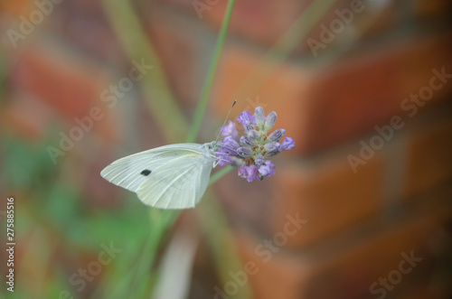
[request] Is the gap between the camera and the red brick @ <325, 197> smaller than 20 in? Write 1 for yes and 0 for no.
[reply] 0
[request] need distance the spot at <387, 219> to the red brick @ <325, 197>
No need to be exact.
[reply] 4 in
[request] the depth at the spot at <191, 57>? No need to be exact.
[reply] 32 in
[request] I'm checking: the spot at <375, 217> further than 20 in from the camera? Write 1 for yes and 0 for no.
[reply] 1
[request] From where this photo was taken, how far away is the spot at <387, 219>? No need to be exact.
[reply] 34 in
